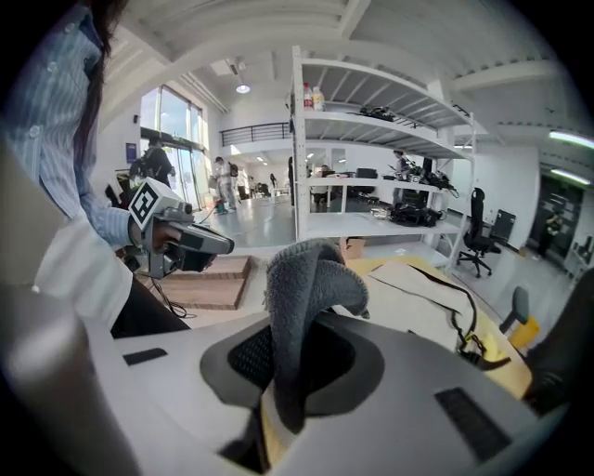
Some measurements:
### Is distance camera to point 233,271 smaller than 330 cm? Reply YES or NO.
YES

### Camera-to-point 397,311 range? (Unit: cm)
21.8 cm

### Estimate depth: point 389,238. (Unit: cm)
198.1 cm

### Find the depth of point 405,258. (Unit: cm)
48.6 cm

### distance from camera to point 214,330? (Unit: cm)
6.4 cm

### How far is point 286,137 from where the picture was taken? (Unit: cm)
570.4 cm

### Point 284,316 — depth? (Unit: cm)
7.1 cm

